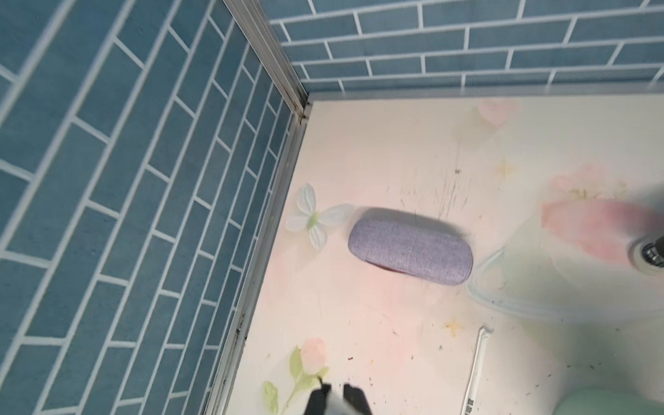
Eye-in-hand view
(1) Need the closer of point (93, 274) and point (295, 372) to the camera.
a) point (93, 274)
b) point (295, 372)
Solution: a
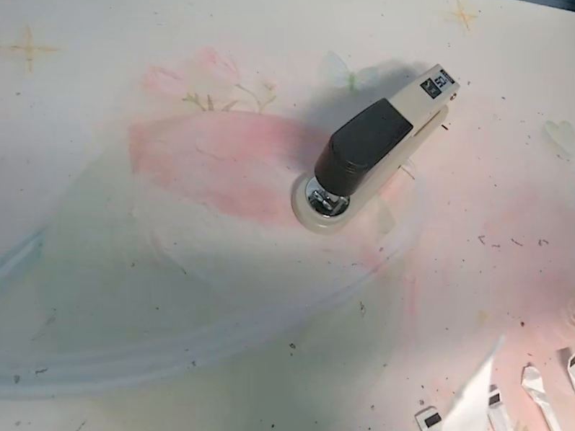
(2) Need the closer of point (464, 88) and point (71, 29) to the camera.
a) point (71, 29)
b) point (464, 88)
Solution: a
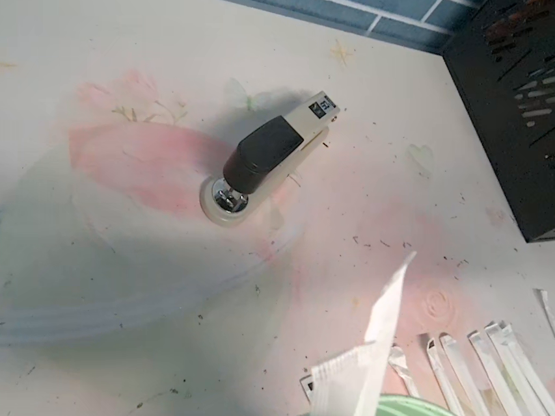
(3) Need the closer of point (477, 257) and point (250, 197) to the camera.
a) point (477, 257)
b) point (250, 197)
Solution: b
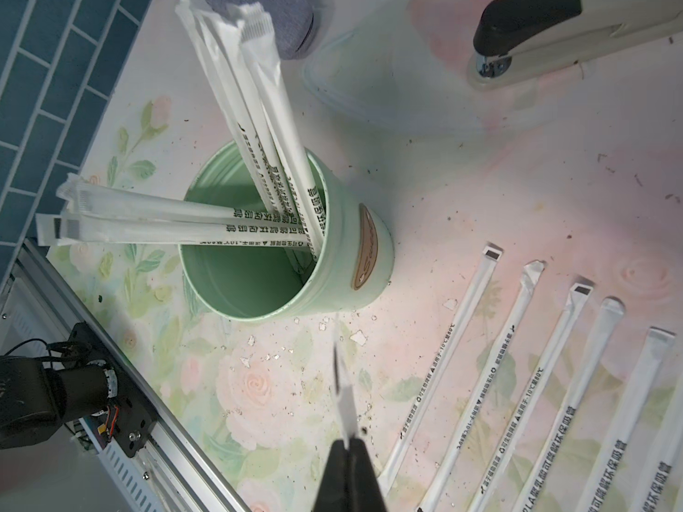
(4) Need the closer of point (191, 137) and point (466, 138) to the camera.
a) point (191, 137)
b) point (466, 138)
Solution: b
